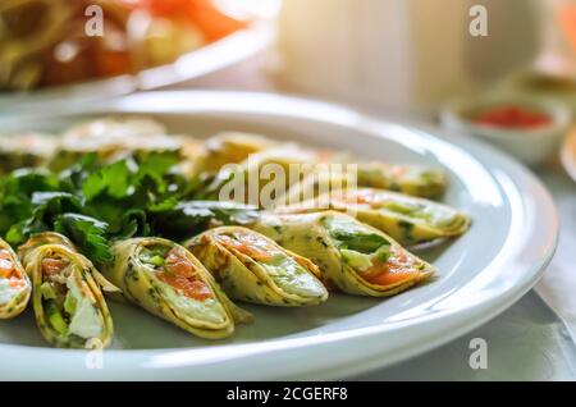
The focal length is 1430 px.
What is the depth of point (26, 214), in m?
0.697
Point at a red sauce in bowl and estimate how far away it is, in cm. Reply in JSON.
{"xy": [512, 118], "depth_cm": 87.1}
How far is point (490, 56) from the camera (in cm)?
91.2
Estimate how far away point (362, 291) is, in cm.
65.4
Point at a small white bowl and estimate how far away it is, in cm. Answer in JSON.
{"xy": [512, 137], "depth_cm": 83.4}
